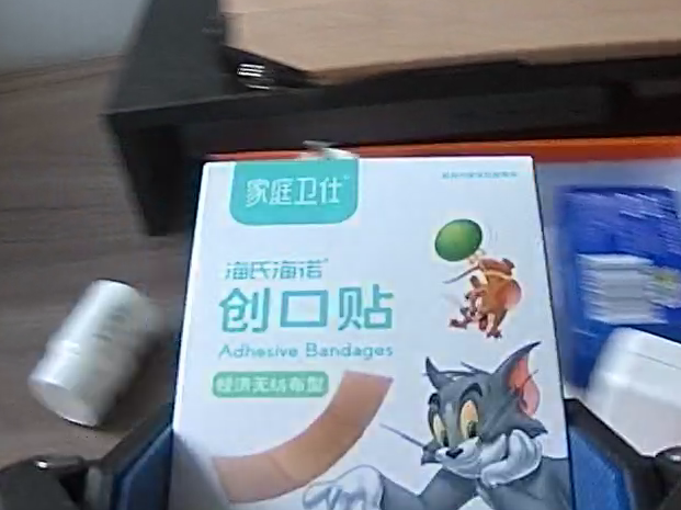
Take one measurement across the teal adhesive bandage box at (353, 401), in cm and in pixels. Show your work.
Actual size ≈ 6.1 cm
Edges: (177, 402), (562, 401)
Apparent size = √((562 - 177)² + (402 - 401)²) = 385 px
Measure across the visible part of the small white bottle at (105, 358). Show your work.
Actual size ≈ 3.7 cm
Edges: (59, 326), (132, 377)
Apparent size = √((132 - 59)² + (377 - 326)²) = 89 px
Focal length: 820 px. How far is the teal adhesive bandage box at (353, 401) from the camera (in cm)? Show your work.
Distance = focal length · actual size / apparent size = 820 · 6.1 / 385 = 13.0 cm
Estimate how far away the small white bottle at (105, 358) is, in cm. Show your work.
Distance = focal length · actual size / apparent size = 820 · 3.7 / 89 = 34.1 cm
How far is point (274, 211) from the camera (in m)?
0.146
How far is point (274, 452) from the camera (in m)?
0.121
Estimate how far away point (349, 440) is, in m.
0.122
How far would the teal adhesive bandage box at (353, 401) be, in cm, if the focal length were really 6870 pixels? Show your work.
Distance = focal length · actual size / apparent size = 6870 · 6.1 / 385 = 108.8 cm
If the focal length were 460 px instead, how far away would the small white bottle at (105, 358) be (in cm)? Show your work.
Distance = focal length · actual size / apparent size = 460 · 3.7 / 89 = 19.1 cm
